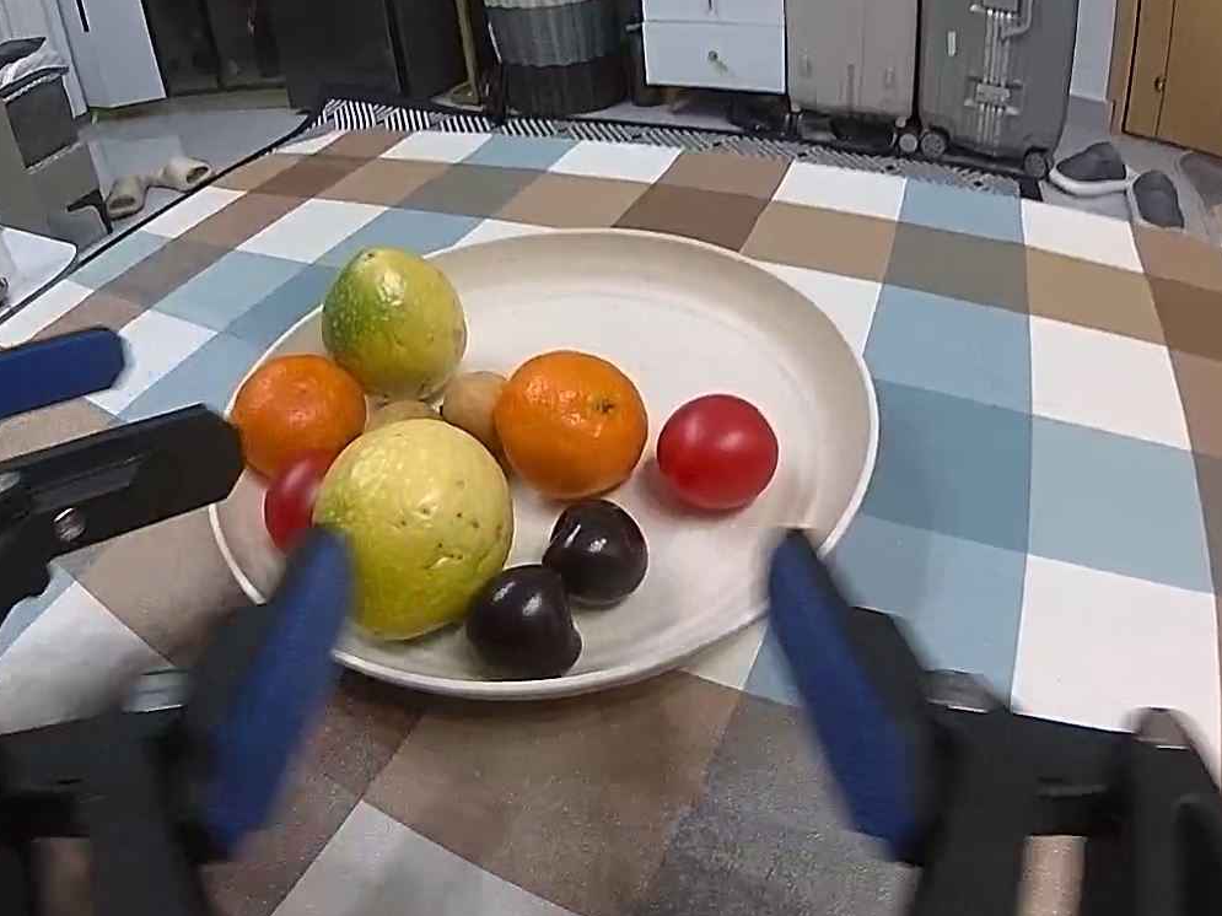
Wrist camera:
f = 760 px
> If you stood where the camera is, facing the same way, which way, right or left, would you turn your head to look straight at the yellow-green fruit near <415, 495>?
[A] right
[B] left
B
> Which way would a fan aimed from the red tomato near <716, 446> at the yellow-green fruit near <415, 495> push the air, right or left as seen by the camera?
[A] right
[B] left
B
